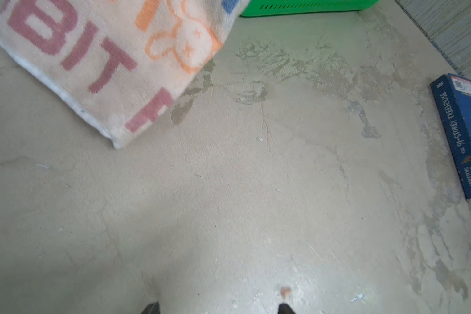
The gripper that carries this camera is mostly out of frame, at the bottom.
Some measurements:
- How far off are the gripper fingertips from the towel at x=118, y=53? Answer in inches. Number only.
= 6.6
